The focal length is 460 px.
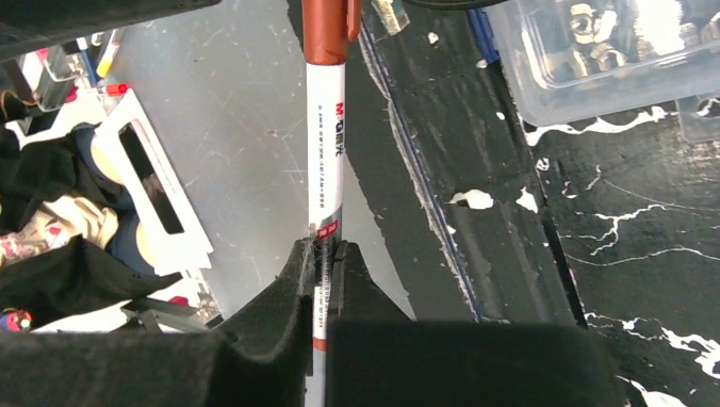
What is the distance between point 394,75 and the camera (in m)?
0.260

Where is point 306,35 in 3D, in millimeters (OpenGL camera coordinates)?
(-13, 41, -112)

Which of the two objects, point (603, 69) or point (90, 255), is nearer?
point (603, 69)

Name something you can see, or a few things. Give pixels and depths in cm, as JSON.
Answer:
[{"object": "red-brown cap", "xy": [329, 0], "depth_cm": 10.6}, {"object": "white marker", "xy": [327, 149], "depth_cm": 12.5}]

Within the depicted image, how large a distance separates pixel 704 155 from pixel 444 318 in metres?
0.188

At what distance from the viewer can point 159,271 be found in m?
0.664

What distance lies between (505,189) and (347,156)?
4.59 inches

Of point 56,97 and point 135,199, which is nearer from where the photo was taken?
point 135,199

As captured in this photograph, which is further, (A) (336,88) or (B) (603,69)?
(B) (603,69)

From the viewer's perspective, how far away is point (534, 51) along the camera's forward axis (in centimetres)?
16.6

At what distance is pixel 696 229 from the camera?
0.188 metres

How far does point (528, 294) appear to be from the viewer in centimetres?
26.3

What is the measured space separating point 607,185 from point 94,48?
0.569 metres

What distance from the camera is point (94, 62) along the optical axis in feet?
1.819

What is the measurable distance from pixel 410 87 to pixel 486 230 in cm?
9.1

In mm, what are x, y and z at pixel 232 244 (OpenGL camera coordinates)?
(-141, -45, -509)

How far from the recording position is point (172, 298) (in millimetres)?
826

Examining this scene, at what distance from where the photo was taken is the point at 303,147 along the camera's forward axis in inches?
13.55
